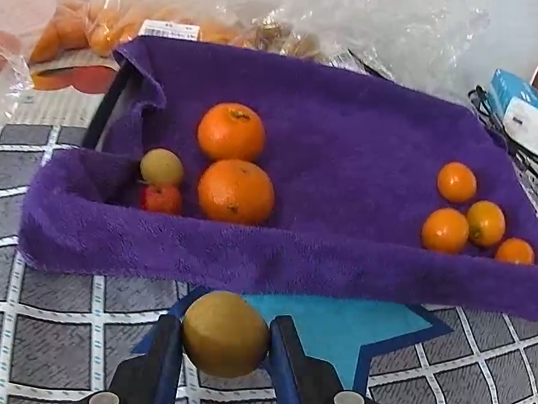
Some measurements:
Prompt: If the left and right halves of the photo were swapped, would the small red fruit @ (161, 199) end up in the left half?
Response: no

Prompt: Which side should I shove the small red fruit @ (161, 199) from, left or right, so it slides out of the frame across the more distant side edge?
Response: left

Prompt: Suppose a depth sensor read the small yellow fruit @ (161, 165) as exactly as far away as the yellow-brown round fruit @ (223, 334), and the reading for the yellow-brown round fruit @ (223, 334) was accurate. Was the reading for the small yellow fruit @ (161, 165) too high or too low?
Response: too low

Prompt: To set a cup down as far from the small yellow fruit @ (161, 165) as possible, which side of the image should it go on, right or left?
Response: right

